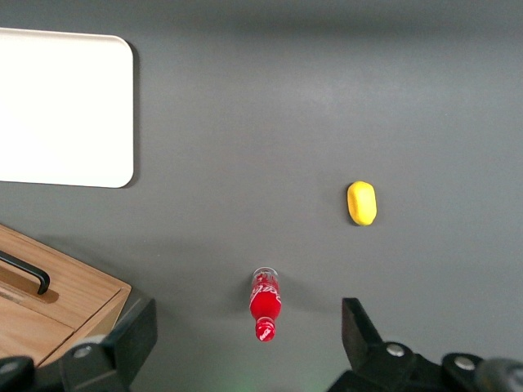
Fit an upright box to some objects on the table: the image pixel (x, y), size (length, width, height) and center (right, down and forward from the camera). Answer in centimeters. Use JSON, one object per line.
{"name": "red soda bottle", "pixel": [265, 307], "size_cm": [4.8, 3.1, 19.2], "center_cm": [0.6, 16.7, 52.4]}
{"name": "yellow oval object", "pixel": [361, 201], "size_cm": [7.6, 4.5, 3.9], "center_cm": [18.2, 1.2, 58.0]}

